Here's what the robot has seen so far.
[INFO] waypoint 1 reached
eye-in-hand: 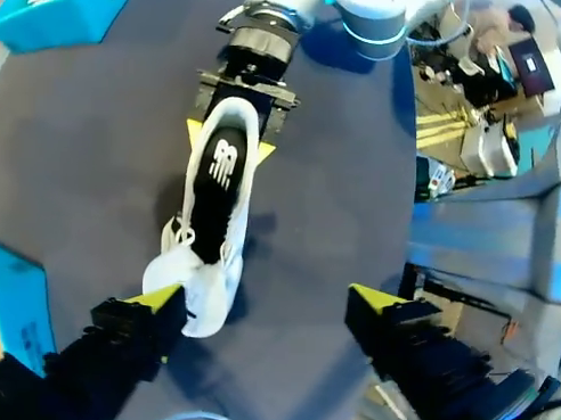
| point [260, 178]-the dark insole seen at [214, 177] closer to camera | the dark insole seen at [214, 177] |
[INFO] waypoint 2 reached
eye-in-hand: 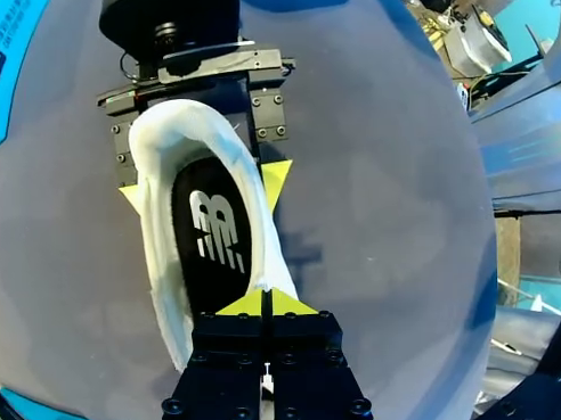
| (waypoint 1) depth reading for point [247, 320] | 34 cm |
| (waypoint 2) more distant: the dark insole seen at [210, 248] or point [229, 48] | the dark insole seen at [210, 248] |
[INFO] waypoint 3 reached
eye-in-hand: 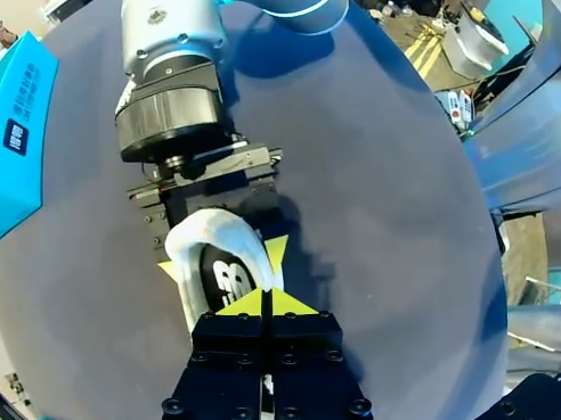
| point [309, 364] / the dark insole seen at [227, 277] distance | 15 cm |
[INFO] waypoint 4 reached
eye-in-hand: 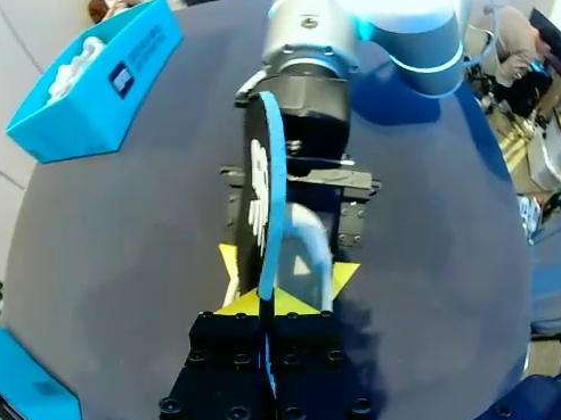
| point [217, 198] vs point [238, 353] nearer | point [238, 353] |
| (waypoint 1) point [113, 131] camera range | 28 cm |
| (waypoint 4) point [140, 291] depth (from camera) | 24 cm |
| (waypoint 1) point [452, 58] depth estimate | 123 cm |
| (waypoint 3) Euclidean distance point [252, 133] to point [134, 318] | 26 cm |
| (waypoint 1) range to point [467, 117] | 163 cm |
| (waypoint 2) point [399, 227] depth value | 22 cm |
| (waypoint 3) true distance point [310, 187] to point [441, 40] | 219 cm |
